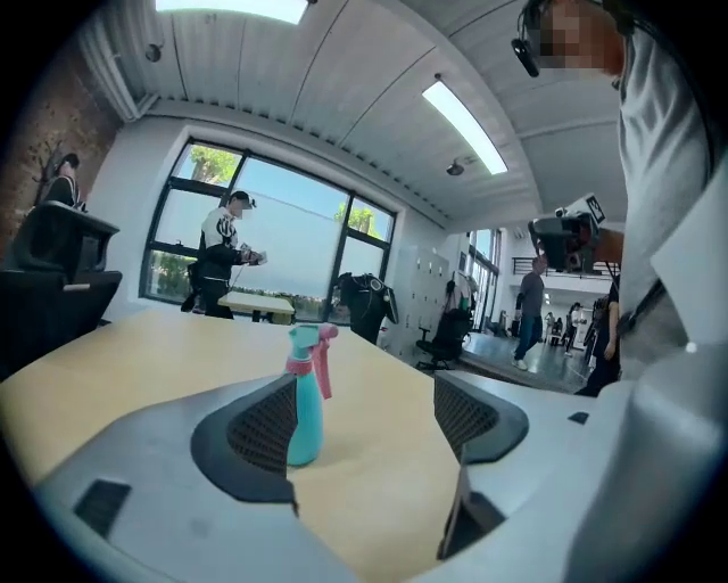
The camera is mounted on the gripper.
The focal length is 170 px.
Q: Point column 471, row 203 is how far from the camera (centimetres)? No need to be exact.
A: 261 centimetres.
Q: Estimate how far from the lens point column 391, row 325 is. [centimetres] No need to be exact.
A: 275 centimetres.
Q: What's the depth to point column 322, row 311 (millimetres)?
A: 2697 millimetres.
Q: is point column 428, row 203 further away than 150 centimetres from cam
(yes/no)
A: Yes.
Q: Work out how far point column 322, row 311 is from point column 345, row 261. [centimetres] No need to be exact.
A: 90 centimetres.
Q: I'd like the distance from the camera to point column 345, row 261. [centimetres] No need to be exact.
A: 278 centimetres.
